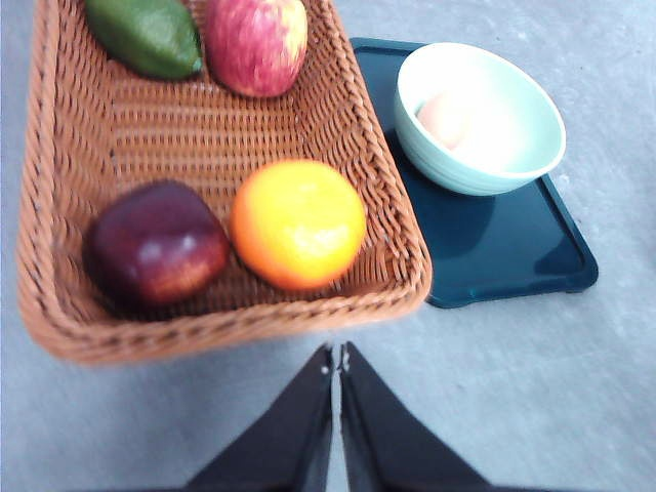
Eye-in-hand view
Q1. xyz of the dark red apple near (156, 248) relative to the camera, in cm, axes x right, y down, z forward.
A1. (-8.4, 0.2, 21.3)

